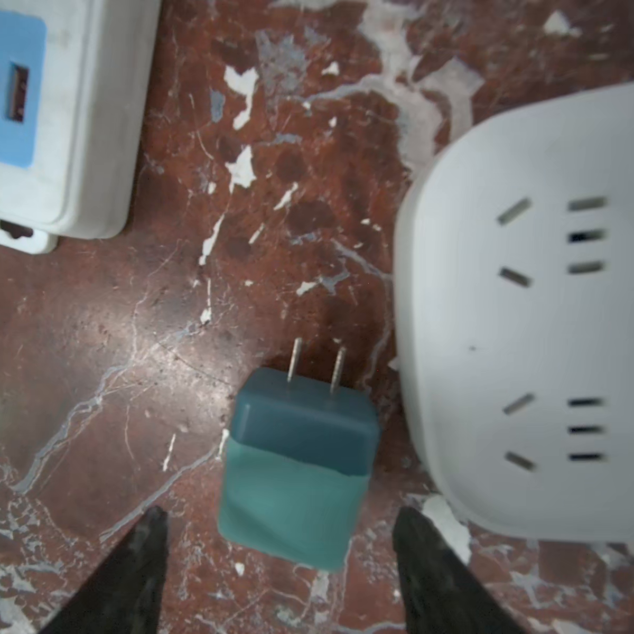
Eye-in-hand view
**Question:** What advance is still needed to bring the fingertips level with the rounded white socket block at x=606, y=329 (centimeters)?
**Answer:** 0.8cm.

**Question:** How far the fingers are from the teal plug (centimeters)?
**Answer:** 1.5cm.

**Question:** I'm trying to aim at the rounded white socket block — tell me the sideways and up/down shift. Measure in centimeters.
**Answer:** Right by 7.5cm, up by 5.0cm.

